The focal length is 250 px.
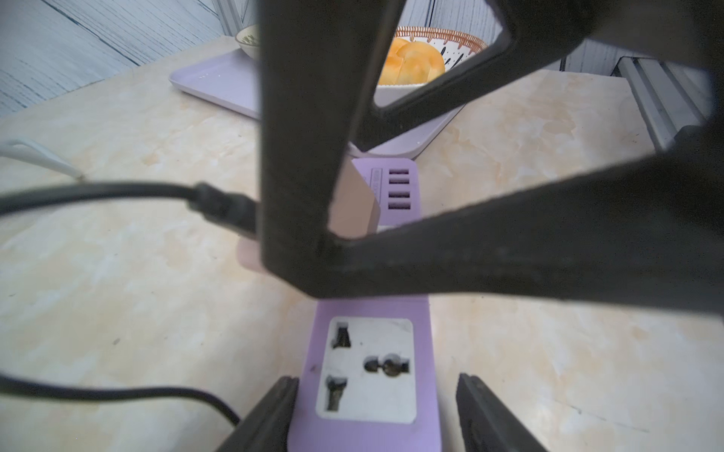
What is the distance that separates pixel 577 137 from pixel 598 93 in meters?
0.114

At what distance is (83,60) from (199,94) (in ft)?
0.883

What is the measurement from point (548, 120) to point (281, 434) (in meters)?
0.314

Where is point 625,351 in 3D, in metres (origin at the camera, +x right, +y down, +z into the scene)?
(0.121, 0.052, 0.118)

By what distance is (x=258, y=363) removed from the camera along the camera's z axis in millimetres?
116

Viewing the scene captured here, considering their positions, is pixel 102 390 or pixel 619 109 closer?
pixel 102 390

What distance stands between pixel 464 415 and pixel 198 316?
131mm

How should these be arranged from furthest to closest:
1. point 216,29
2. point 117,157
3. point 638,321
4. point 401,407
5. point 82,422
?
point 216,29, point 117,157, point 638,321, point 82,422, point 401,407

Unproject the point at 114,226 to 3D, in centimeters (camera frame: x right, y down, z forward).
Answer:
(-17.2, -0.3, 17.2)

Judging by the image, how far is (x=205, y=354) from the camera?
119mm

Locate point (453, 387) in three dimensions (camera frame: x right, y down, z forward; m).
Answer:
(0.038, 0.063, 0.109)

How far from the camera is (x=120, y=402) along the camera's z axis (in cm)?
10.7

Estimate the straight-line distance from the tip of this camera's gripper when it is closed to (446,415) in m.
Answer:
0.039

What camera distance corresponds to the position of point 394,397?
3.16 inches

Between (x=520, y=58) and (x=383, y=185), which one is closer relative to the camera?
(x=520, y=58)

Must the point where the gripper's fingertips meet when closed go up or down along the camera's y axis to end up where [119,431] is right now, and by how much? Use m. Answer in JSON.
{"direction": "down", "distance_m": 0.025}

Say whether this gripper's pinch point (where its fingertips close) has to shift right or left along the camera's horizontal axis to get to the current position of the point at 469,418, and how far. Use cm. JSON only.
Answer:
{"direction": "right", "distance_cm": 3.5}

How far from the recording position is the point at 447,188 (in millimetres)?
191

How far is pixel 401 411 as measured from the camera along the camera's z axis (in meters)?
0.078

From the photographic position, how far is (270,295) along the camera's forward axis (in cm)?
13.8

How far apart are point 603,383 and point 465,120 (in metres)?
0.219

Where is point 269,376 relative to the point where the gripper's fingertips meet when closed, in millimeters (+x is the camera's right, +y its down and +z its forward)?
(-43, 10, 17)

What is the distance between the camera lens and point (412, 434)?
0.075 meters

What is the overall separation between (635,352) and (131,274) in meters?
0.267

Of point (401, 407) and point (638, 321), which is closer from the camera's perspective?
point (401, 407)

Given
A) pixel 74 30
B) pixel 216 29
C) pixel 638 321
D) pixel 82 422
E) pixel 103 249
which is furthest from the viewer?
pixel 216 29

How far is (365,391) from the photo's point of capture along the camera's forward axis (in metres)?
0.081
